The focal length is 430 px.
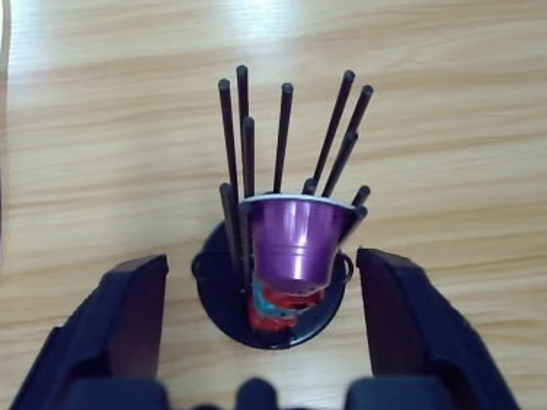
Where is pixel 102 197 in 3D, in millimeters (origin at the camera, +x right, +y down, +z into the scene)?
(-133, -6, 336)

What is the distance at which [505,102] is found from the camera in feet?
1.28

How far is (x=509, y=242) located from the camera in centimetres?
34.4

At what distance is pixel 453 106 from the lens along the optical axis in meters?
0.39

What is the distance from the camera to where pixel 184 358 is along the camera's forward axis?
0.968 ft

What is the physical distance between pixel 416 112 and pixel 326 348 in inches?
8.26

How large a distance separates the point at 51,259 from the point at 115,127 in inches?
4.63

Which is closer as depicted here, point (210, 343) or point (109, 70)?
point (210, 343)

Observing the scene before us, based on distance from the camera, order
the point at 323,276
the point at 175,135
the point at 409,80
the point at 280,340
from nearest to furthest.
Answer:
the point at 323,276, the point at 280,340, the point at 175,135, the point at 409,80

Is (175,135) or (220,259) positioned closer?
(220,259)

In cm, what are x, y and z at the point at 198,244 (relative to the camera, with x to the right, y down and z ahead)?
(-5.7, 3.0, 32.7)

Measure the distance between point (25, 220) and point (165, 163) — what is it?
0.12 m

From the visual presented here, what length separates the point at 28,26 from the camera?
1.270 feet

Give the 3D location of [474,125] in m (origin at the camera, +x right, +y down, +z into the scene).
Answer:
(0.166, -0.064, 0.380)

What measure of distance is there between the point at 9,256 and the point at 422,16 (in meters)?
0.40

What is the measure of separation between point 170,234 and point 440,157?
0.23 meters

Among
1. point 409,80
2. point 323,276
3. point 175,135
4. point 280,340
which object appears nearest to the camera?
point 323,276

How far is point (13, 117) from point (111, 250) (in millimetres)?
141

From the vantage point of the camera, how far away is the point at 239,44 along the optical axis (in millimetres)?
394

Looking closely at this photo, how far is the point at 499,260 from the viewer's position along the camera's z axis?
33.8 centimetres

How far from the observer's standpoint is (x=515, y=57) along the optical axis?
1.337ft

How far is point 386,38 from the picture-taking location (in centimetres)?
40.6
